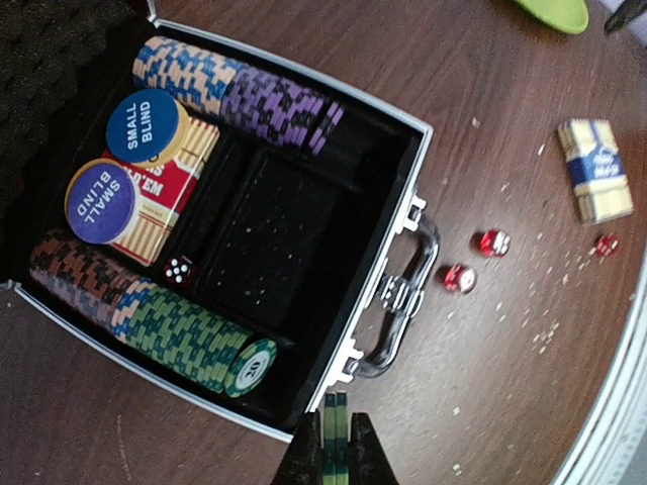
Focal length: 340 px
Please tell me whether point column 516, row 89 or point column 237, row 238 is farther from the camera. -> Point column 516, row 89.
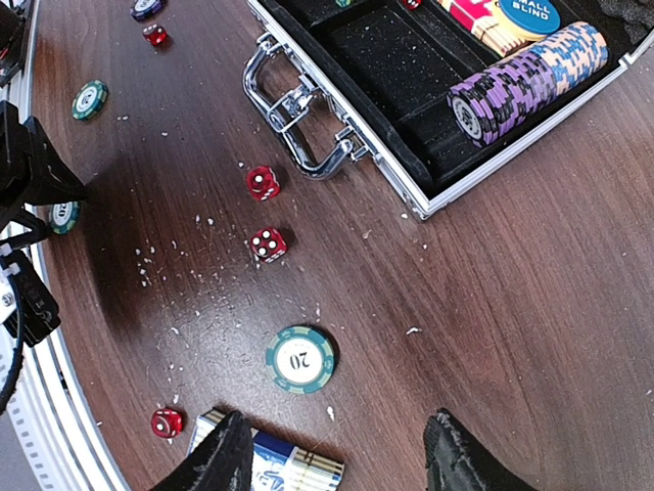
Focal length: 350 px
Please tell me whether point column 128, row 180 or point column 601, row 397 is farther from the camera. -> Point column 128, row 180.
